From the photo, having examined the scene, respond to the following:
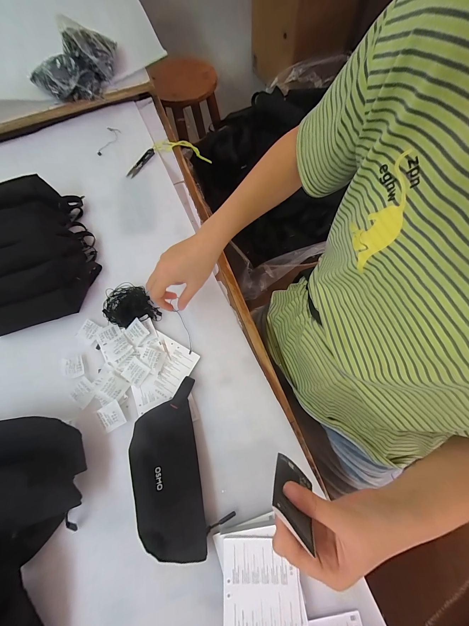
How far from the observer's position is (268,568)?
0.995 feet

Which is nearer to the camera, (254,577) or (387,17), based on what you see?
(387,17)

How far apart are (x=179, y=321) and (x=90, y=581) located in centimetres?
36.7

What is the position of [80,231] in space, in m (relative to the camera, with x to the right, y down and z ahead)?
(-0.324, -0.172, 0.519)

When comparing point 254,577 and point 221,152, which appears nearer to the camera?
point 254,577

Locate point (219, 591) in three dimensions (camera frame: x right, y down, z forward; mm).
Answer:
(-20, 354, 313)

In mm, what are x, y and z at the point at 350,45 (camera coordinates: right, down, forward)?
(749, -1727, 1590)

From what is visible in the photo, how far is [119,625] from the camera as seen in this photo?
306 millimetres

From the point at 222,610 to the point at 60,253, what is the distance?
57.7 centimetres

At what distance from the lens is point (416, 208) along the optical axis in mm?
195

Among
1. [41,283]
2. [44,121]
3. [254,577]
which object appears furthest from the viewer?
[44,121]

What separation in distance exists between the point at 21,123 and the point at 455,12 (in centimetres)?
86.5

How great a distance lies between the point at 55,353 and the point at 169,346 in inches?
7.94

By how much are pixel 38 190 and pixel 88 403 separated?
42.2 centimetres

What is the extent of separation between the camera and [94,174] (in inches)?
22.47

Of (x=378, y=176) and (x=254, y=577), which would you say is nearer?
(x=378, y=176)

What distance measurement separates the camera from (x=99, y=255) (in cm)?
50.0

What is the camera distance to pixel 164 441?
13.78 inches

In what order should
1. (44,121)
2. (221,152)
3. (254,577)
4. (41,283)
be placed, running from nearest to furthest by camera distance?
(254,577) → (41,283) → (44,121) → (221,152)

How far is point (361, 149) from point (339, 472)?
0.463m

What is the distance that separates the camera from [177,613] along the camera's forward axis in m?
0.306

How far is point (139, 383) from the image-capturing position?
0.407 meters

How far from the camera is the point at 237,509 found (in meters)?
0.339
